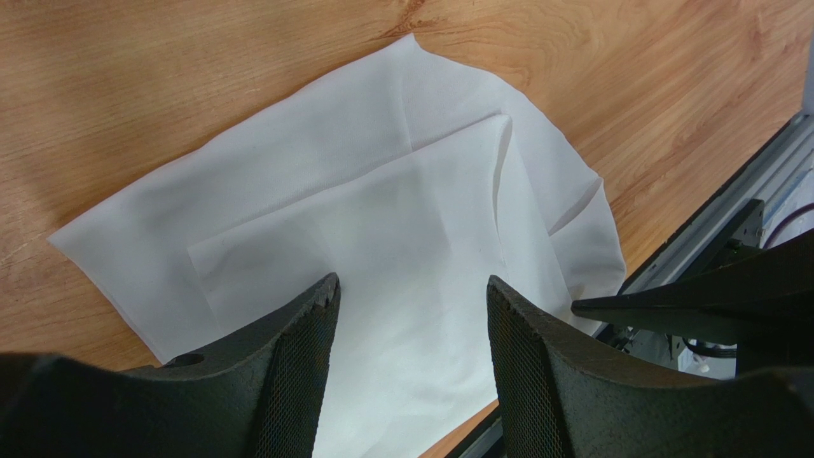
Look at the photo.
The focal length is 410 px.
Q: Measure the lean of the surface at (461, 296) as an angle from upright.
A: 87 deg
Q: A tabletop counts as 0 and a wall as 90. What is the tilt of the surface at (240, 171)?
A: 0 deg
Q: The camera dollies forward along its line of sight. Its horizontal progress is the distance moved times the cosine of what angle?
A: 52 deg
